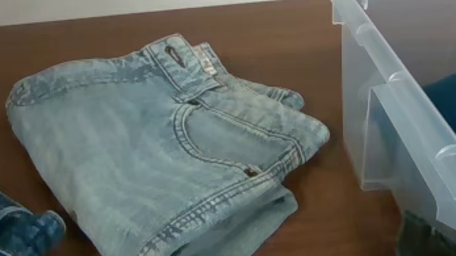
How should I move, left or right, to get my gripper in line with the denim @ (166, 142)? Return JSON.
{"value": "left"}

Tell me the along-axis distance from the gripper's tips to the denim @ (166, 142). (Unit: centimetres) Return JSON.
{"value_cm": 20.9}

